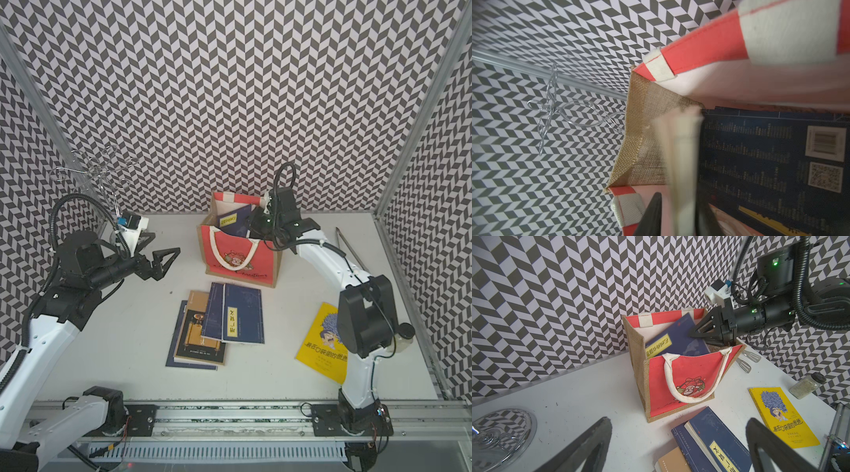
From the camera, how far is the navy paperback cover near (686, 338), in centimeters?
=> 32.6cm.
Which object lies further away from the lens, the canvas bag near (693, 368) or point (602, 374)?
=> Point (602, 374).
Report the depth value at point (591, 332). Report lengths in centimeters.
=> 46.7cm.
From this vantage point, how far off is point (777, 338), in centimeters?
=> 65.1cm.
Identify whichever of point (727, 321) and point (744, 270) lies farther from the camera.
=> Point (744, 270).
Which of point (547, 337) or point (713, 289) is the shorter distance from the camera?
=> Point (713, 289).
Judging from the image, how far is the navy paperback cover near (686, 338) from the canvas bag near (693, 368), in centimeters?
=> 7.7cm.
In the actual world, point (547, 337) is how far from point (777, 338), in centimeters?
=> 94.3cm.
